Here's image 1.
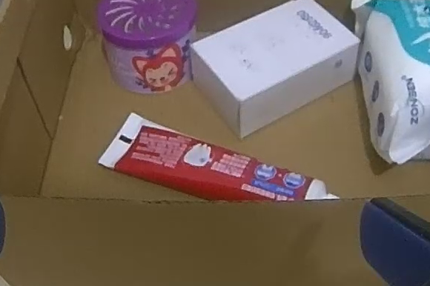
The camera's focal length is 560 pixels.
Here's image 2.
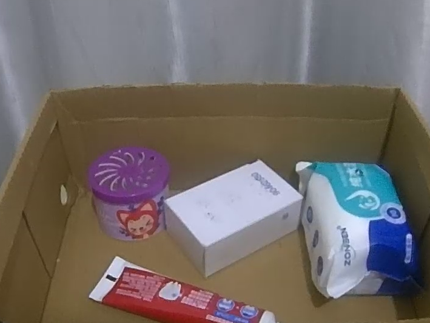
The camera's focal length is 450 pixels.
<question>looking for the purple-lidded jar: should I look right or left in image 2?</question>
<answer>left</answer>
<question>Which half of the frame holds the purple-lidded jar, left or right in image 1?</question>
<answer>left</answer>
